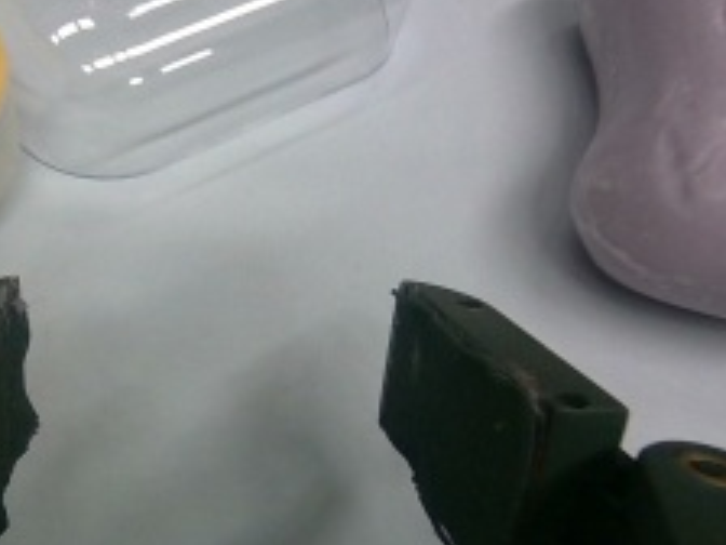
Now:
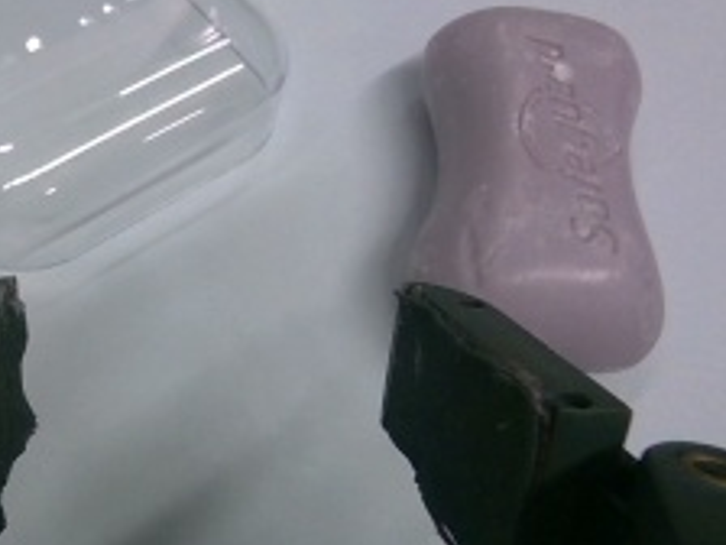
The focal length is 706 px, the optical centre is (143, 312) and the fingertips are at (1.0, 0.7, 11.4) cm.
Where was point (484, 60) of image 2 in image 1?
out of view
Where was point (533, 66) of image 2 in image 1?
out of view
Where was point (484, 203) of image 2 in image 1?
[687, 104]
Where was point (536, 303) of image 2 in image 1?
out of view
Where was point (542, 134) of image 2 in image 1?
out of view
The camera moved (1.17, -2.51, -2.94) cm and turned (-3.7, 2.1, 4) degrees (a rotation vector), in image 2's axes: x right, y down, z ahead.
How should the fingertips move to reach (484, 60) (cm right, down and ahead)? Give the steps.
In image 1: out of view, so can't triangulate
Depth ≈ 16.0 cm
Right of the camera = (x - centre x) × depth / focal length = (484 - 143) × 16.0 / 706 = 7.7 cm
Down from the camera = (y - centre y) × depth / focal length = (60 - 312) × 16.0 / 706 = -5.7 cm
From the fingertips = (right, down, depth) - fingertips = (7.7, -5.7, 16.0) - (1.0, 0.7, 11.4) = (6.7, -6.4, 4.6) cm
Between the fingers? no
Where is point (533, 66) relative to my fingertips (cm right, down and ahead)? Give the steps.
In image 1: out of view, so can't triangulate
Depth ≈ 15.6 cm
Right of the camera = (x - centre x) × depth / focal length = (533 - 143) × 15.6 / 706 = 8.6 cm
Down from the camera = (y - centre y) × depth / focal length = (66 - 312) × 15.6 / 706 = -5.4 cm
From the fingertips = (right, down, depth) - fingertips = (8.6, -5.4, 15.6) - (1.0, 0.7, 11.4) = (7.6, -6.1, 4.2) cm
Between the fingers? no
